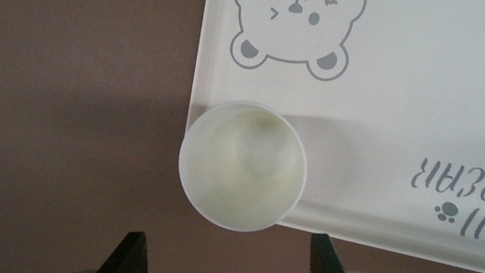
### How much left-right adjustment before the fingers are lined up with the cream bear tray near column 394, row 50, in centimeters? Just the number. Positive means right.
+11.8

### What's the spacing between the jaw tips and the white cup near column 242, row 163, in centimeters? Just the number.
13.0

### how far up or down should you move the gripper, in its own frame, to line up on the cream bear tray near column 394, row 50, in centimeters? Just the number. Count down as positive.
-10.7

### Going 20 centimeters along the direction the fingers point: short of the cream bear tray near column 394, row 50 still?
Nope

